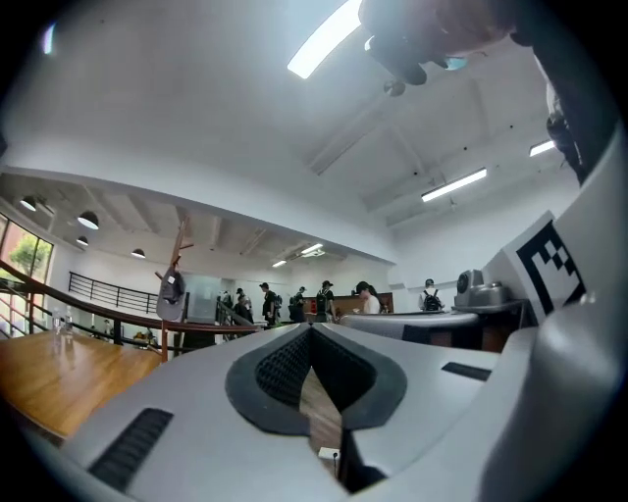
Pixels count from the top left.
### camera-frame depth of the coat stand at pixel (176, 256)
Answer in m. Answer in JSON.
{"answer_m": 0.64}

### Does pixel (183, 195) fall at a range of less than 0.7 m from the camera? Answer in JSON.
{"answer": false}

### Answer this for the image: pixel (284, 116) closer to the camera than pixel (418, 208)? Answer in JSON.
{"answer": true}

